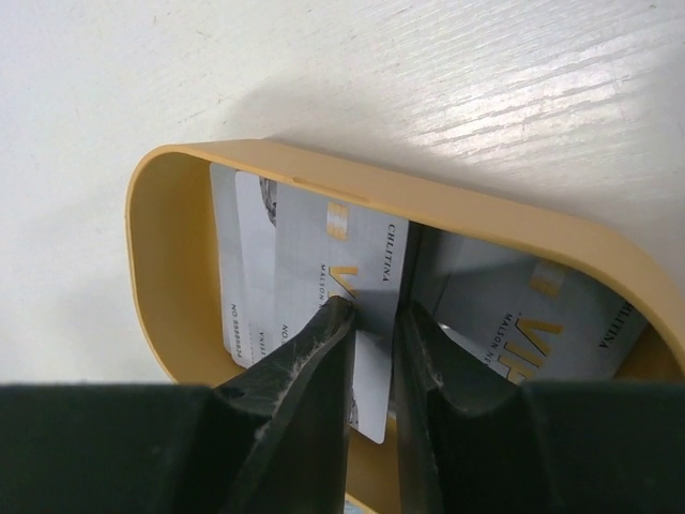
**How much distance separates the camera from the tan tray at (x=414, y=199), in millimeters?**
The depth is 118 mm.

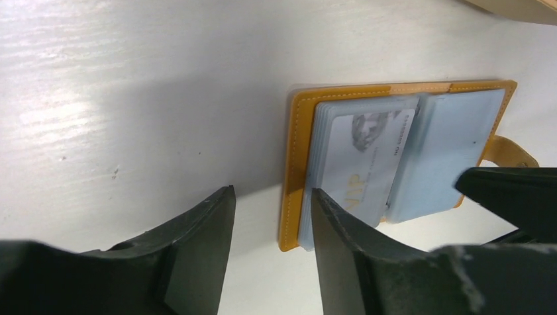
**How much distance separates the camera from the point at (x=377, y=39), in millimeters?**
The depth is 138 mm.

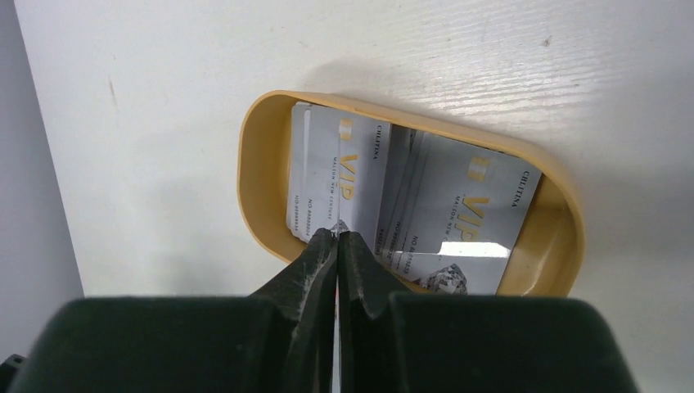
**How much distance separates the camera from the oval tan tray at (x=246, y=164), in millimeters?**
The depth is 230 mm.

